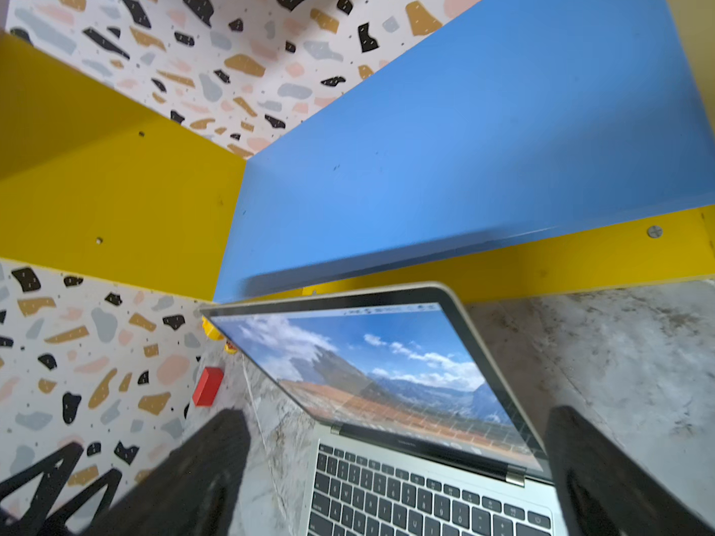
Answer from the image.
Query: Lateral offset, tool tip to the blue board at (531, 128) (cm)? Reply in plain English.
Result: About 8.2 cm to the right, I think.
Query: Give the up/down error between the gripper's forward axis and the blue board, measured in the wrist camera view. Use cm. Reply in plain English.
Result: You need 4.6 cm up.
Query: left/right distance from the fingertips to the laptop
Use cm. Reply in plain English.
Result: Probably 2.9 cm to the right.
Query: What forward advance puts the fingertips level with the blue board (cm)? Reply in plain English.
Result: Around 15.6 cm to go.
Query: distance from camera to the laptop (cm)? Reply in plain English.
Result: Maybe 33.1 cm.
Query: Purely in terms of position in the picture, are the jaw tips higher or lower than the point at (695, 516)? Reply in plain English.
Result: The jaw tips are higher in the picture.
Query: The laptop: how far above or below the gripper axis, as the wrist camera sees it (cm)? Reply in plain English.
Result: Go 24.5 cm down.
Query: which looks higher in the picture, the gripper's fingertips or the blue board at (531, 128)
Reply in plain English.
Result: In the picture, the blue board at (531, 128) appears higher than the gripper's fingertips.
